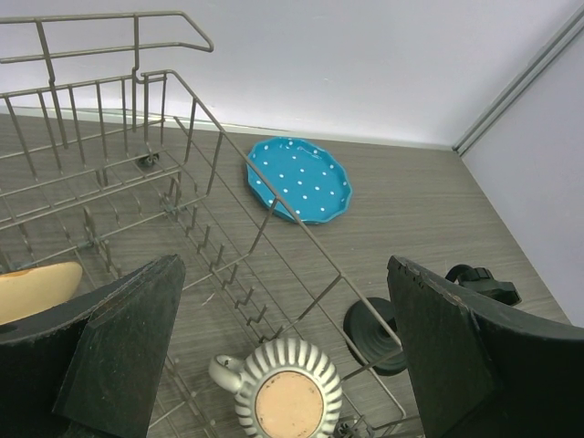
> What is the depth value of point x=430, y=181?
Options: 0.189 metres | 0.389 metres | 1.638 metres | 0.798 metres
0.798 metres
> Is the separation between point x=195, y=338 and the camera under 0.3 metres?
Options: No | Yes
No
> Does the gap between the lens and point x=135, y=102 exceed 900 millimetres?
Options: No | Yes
No
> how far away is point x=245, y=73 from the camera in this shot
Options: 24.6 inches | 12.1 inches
24.6 inches
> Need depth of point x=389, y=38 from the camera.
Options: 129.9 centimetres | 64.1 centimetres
64.1 centimetres
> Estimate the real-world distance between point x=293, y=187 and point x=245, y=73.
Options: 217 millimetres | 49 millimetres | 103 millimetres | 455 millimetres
217 millimetres
